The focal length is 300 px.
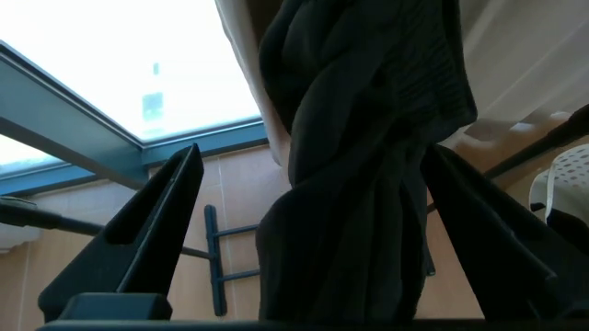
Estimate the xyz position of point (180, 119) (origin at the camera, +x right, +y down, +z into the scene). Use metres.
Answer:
(-0.435, -0.179, 1.197)

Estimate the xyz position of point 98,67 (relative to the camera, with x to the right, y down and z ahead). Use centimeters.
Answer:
(-54.5, -27.7, 85.1)

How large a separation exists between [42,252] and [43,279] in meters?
0.112

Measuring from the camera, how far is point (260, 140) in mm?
1276

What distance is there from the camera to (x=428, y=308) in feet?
3.416

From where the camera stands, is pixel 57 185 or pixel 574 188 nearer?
pixel 574 188

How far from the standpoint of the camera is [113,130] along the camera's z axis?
3.630 ft

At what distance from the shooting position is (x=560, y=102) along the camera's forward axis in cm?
103.4

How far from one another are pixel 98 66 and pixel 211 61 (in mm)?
312

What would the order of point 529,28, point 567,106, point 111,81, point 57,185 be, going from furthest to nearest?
point 57,185, point 567,106, point 111,81, point 529,28

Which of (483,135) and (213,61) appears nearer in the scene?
(213,61)

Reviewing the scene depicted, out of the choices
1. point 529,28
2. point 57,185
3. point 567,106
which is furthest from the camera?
point 57,185

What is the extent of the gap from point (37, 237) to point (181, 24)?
113.8cm

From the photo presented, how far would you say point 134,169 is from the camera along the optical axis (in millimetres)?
1204

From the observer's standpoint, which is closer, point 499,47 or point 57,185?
point 499,47

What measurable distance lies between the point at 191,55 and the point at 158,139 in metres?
0.546

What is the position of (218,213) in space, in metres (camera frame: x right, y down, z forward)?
(-0.293, 0.198, 1.229)

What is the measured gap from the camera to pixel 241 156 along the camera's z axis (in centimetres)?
131.8

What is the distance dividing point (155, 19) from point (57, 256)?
3.575ft

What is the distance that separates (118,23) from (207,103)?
1.427 feet

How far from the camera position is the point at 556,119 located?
1185 millimetres

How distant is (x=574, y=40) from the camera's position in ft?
2.320

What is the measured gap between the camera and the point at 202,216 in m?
1.225
